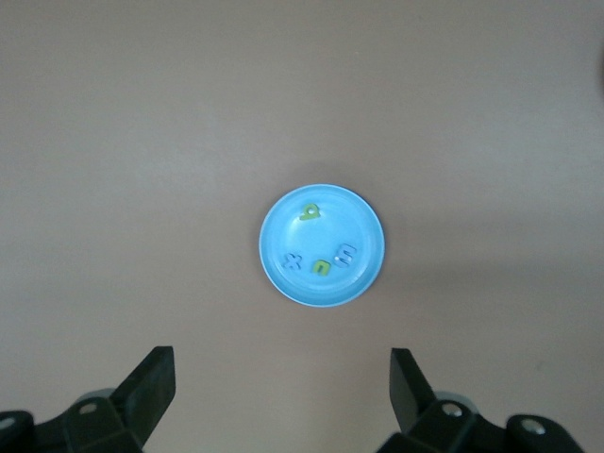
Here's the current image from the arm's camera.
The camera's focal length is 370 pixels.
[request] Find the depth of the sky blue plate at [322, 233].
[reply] Looks like 60.5 cm.
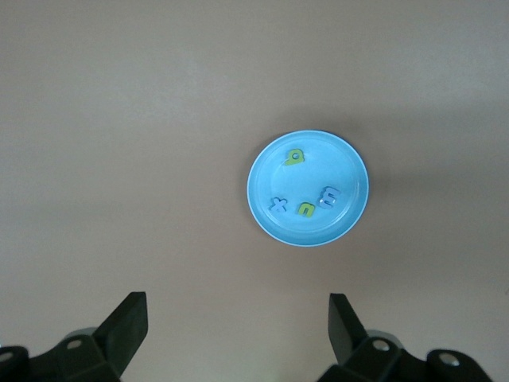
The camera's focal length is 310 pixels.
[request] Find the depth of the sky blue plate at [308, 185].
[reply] Looks like 52.9 cm.
